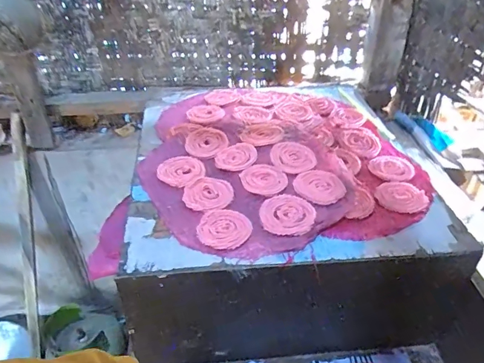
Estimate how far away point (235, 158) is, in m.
0.742
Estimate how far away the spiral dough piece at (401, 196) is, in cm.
67.4
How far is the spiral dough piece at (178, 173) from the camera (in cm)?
71.9
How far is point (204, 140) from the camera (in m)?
0.783
